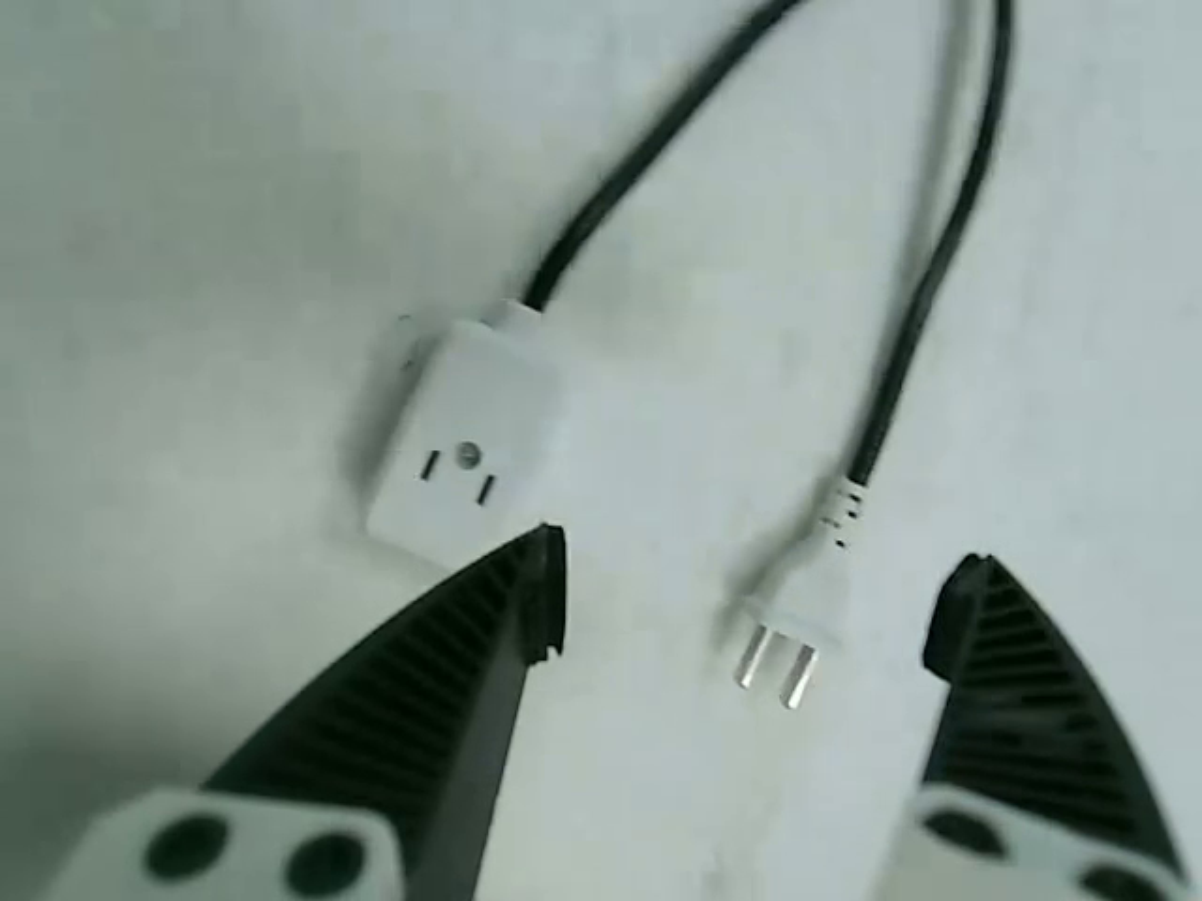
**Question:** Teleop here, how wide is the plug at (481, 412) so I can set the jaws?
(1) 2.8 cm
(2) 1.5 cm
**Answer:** 1

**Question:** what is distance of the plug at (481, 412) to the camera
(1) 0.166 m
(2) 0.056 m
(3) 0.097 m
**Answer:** 1

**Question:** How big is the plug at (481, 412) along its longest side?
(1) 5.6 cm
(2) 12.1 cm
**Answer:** 1

